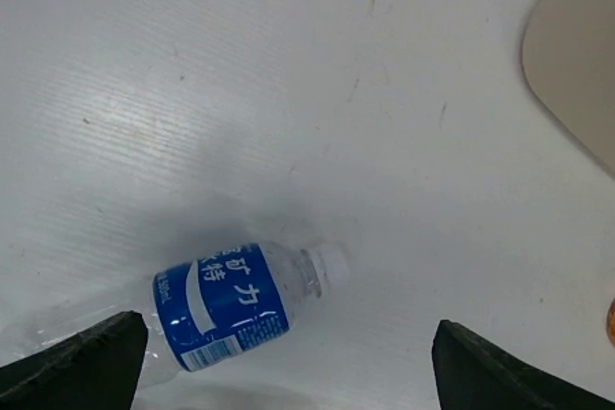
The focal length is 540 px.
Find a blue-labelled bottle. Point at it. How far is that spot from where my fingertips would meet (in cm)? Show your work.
Where the fingertips would meet: at (286, 326), depth ≈ 14.9 cm
Blue-labelled bottle: at (231, 301), depth ≈ 30.1 cm
Forward = object depth − fingertip depth = 30.1 − 14.9 = 15.2 cm
Right of the fingertips ≈ -3.7 cm
Down from the fingertips ≈ 0.3 cm
Total distance = √(forward² + right² + down²) = √(15.2² + (-3.7)² + 0.3²) = 15.6 cm
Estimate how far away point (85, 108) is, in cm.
32.2
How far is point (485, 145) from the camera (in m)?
0.370
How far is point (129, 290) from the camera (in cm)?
35.0
